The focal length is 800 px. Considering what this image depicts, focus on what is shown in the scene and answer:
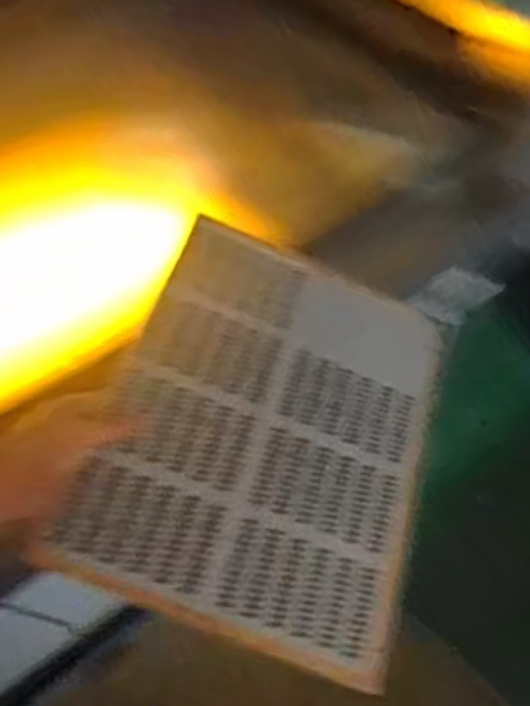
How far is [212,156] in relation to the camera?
4.049ft

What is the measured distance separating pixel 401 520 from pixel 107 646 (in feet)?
2.806

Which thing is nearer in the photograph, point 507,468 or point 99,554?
point 99,554

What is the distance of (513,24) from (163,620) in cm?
107.0

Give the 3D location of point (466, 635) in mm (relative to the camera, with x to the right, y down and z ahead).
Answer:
(453, 634, 1803)

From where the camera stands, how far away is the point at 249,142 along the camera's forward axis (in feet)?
3.961

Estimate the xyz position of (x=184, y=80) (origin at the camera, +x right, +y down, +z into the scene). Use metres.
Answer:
(-0.111, -0.373, 1.116)

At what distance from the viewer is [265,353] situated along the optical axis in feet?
2.267

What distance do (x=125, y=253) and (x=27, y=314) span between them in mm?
213

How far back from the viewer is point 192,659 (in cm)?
134.8

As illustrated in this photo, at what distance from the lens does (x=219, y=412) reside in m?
0.649

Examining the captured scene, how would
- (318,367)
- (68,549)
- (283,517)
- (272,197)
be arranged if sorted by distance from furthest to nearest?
(272,197) → (318,367) → (283,517) → (68,549)

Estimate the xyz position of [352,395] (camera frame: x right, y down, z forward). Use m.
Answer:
(0.075, 0.037, 0.699)

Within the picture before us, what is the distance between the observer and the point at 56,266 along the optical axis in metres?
1.407

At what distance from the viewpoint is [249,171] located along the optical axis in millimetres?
1246

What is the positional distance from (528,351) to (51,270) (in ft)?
3.351

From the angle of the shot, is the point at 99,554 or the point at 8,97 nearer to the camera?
the point at 99,554

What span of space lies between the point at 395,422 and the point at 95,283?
2.846 ft

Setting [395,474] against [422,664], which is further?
[422,664]

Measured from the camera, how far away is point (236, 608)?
572 millimetres

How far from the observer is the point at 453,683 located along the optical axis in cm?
134.5

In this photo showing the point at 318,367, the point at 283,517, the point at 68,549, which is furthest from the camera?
the point at 318,367

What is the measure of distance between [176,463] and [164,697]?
2.896 feet
